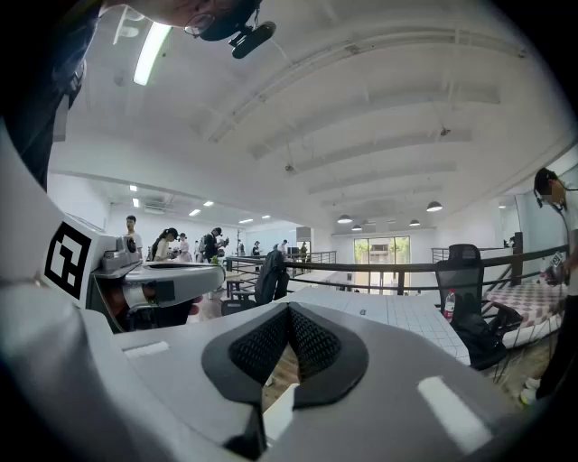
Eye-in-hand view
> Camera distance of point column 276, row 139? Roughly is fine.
About 102 inches.
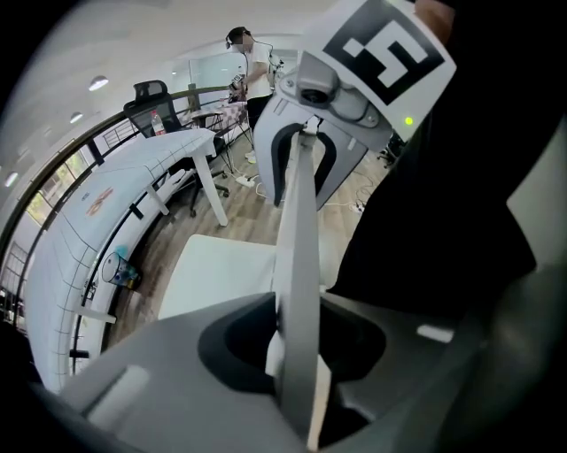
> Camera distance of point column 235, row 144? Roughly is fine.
About 80 inches.
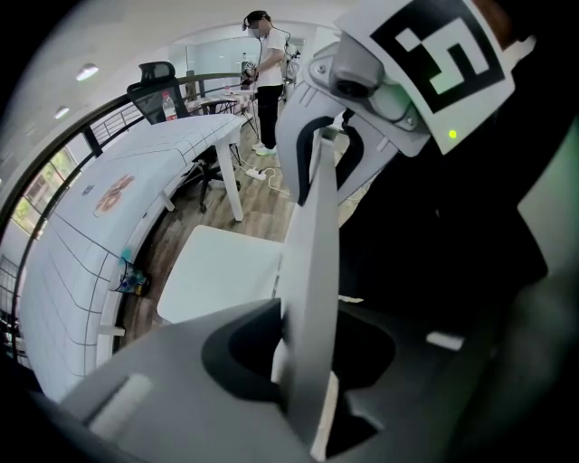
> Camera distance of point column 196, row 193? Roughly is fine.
About 46 inches.
